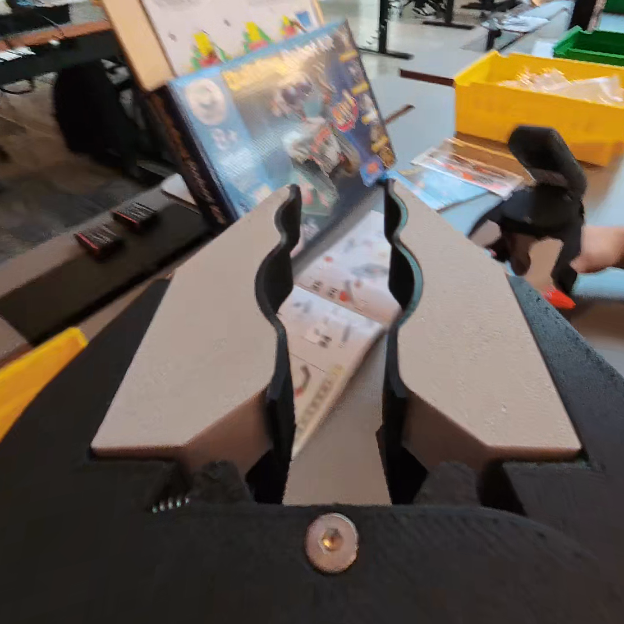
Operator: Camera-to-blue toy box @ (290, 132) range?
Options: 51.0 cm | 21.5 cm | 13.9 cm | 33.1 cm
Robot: 51.0 cm
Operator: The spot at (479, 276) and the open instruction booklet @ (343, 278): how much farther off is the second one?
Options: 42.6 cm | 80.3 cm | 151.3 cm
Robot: 42.6 cm
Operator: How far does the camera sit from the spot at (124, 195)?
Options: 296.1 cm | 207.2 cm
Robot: 207.2 cm
